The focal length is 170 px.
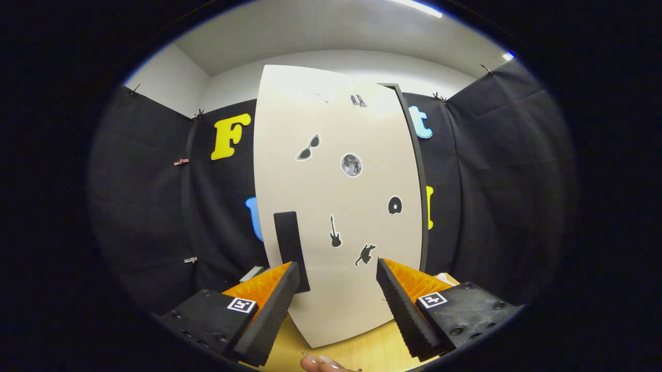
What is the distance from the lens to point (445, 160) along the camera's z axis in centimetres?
91.2

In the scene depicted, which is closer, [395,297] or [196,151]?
[395,297]

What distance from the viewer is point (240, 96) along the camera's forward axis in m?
0.871

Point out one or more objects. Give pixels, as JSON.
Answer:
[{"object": "wooden tabletop", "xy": [362, 349]}, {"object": "cat", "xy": [364, 254]}, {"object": "cabinet door", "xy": [341, 206]}]

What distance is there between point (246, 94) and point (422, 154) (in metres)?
1.262

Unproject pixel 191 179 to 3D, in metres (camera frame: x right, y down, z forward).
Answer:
(-0.901, -0.095, 0.774)

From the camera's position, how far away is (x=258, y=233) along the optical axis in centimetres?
84.0

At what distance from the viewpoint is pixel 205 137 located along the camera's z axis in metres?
0.807

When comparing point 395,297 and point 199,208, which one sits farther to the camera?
point 199,208

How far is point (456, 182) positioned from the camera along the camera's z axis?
0.912 meters

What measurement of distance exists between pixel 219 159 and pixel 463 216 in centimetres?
159.7

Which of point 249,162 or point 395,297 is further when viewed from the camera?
point 249,162

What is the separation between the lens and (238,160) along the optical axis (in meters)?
0.831

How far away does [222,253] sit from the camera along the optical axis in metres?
0.818

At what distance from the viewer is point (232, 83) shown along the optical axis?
2.848 ft

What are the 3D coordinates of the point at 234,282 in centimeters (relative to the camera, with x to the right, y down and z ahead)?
(-66.1, 67.8, 81.4)

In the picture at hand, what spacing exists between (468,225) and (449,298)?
3.775 ft

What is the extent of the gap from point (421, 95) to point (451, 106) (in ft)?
0.790
